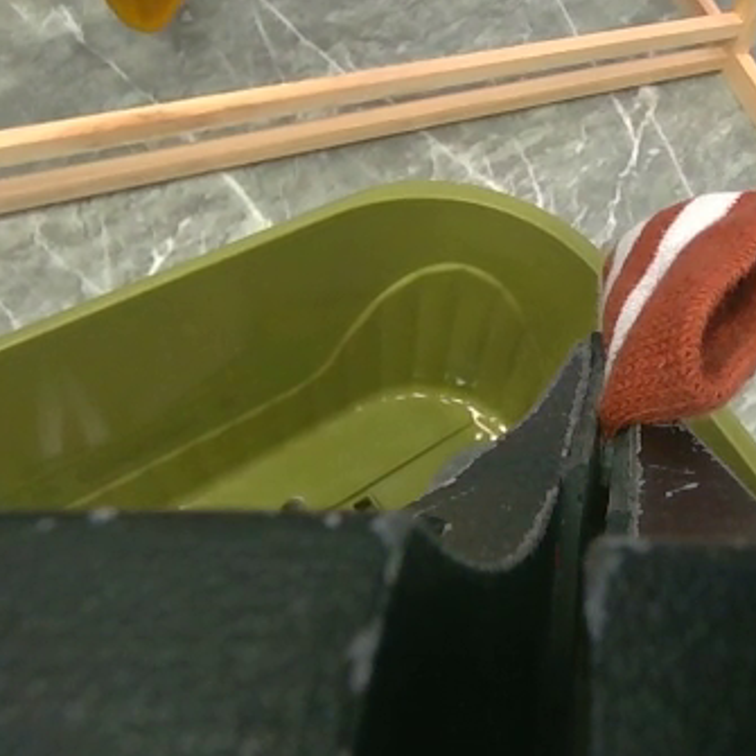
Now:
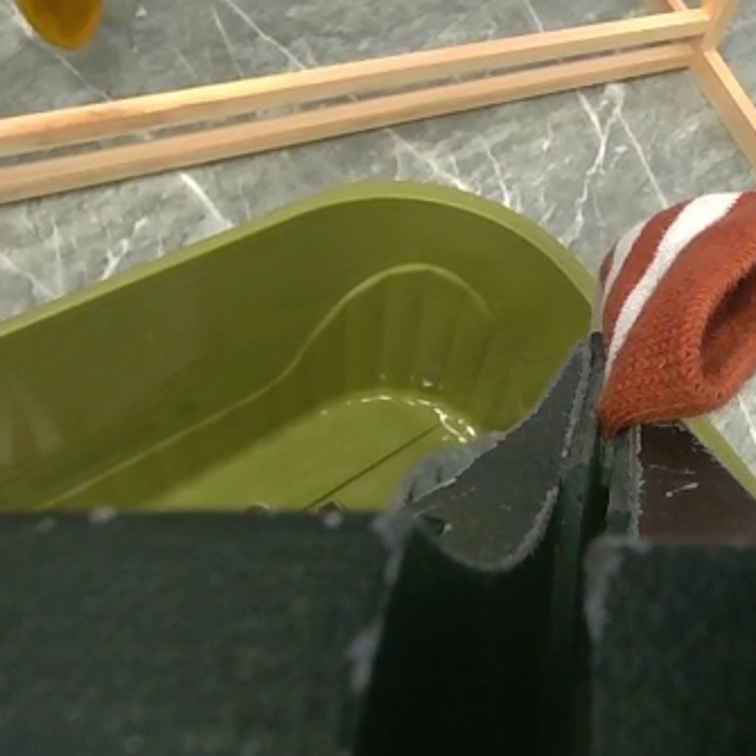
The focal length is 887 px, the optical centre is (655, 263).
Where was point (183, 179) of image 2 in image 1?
[226, 180]
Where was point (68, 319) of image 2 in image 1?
[114, 314]
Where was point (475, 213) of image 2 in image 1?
[507, 213]
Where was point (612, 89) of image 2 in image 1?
[646, 91]
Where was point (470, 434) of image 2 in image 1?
[502, 432]
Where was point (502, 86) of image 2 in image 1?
[536, 89]
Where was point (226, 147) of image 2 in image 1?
[268, 149]
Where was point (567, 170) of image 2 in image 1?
[600, 172]
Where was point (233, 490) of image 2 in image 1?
[271, 484]
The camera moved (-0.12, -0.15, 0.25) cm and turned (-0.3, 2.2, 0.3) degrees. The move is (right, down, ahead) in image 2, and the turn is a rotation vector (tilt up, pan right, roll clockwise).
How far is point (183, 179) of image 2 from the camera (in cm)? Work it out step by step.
Same point in image 1: (226, 180)
Lens distortion: small
Without the rotation = (226, 180) rotated by (0.3, -2.2, -0.3) degrees = (182, 176)
Shift in y = 176 - 179 = -3 px, too small to triangulate
Depth by eye: about 47.5 cm
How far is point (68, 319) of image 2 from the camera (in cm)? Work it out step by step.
Same point in image 1: (114, 314)
Lens distortion: too large to triangulate
Depth by eye: about 26.0 cm
